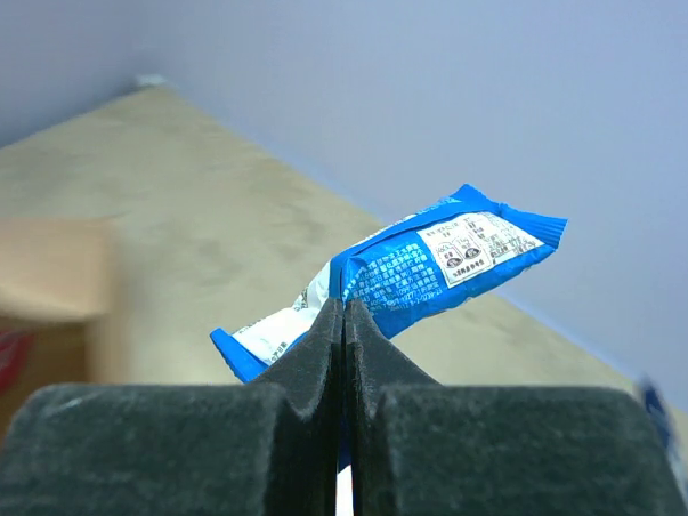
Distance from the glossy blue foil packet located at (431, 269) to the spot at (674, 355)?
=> ~0.695 metres.
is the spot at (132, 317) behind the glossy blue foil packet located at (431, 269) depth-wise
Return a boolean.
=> True
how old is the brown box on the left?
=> Can't tell the box's age from a photo.
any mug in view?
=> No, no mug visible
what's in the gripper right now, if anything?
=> A blue and white packet
